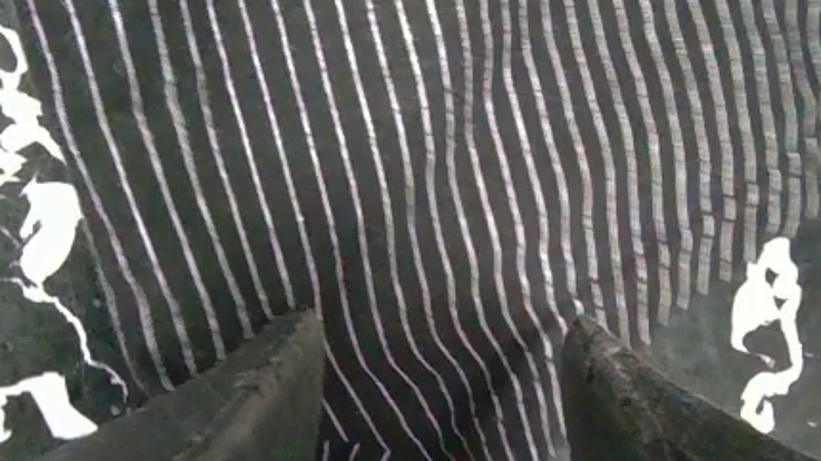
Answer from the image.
How far is the striped cloth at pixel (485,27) from where the fingertips are?
I'd put it at 2.2 in.
